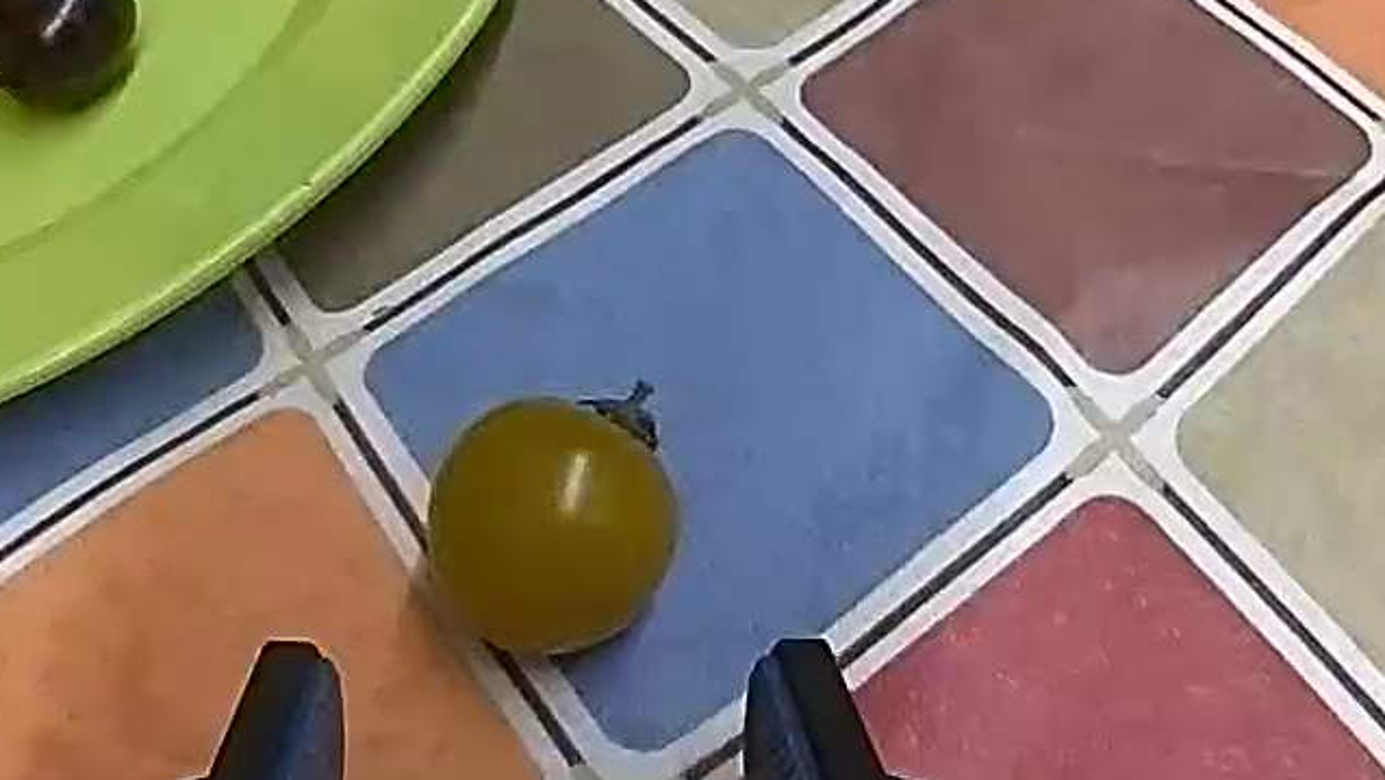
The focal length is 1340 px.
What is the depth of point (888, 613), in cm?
14.8
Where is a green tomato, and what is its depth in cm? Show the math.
Pixel: (552, 511)
Edges: (538, 398), (566, 653)
Apparent size = √((566 − 538)² + (653 − 398)²) = 257 px
True size ≈ 2.8 cm
Distance from the camera = focal length × true size / apparent size = 1340 × 2.8 / 257 = 14.6 cm
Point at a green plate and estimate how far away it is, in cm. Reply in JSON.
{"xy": [300, 20], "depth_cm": 21.3}
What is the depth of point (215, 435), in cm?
17.8
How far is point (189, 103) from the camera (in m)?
0.21
